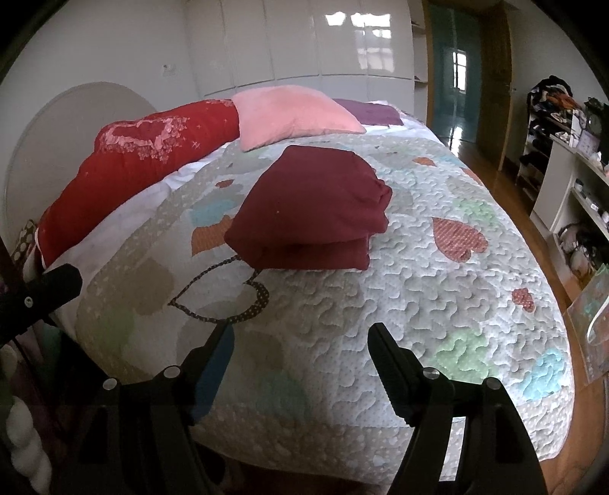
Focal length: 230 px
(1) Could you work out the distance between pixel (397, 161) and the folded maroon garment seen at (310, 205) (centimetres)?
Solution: 35.8
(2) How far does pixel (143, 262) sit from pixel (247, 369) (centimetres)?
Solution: 25.3
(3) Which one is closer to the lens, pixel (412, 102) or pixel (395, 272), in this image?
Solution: pixel (395, 272)
